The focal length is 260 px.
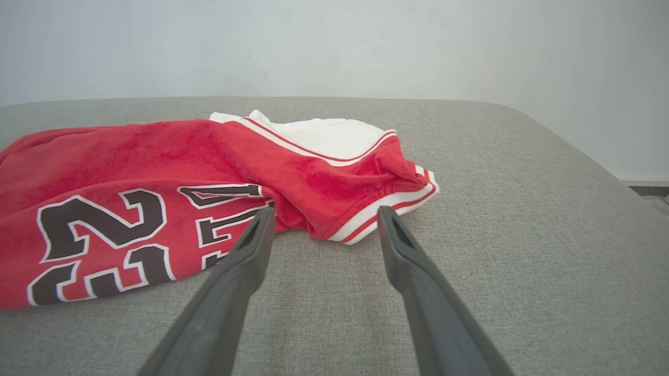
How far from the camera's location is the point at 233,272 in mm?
77

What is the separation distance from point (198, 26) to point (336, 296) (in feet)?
2.022

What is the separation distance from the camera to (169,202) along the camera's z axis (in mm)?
184

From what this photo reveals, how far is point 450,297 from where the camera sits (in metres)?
0.068

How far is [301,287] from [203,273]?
0.068 metres

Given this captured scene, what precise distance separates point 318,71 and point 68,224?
526 millimetres

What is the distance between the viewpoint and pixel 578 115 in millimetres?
618

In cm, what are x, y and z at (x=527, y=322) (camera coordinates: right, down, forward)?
(12.1, 7.2, 15.4)

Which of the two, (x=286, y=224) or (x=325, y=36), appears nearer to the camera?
(x=286, y=224)

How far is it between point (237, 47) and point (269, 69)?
7.5 centimetres

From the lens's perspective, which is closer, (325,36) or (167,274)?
(167,274)

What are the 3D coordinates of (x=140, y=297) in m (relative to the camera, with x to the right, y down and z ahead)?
(-0.125, 0.058, 0.160)

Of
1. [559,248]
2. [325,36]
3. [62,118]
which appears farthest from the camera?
[325,36]

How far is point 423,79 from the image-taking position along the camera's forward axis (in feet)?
1.873

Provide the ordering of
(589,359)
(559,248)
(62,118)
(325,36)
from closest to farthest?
1. (589,359)
2. (559,248)
3. (62,118)
4. (325,36)

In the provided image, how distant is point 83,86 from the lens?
571 mm

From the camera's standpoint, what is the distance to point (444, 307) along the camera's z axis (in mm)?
66

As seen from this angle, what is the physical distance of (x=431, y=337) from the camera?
2.47 inches

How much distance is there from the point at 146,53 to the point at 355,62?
455 millimetres

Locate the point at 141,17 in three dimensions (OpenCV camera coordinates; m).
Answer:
(-0.392, -0.388, 0.493)

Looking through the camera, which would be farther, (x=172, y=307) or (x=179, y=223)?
(x=179, y=223)

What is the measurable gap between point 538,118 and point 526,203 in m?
0.571

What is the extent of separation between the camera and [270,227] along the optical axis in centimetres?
10.3
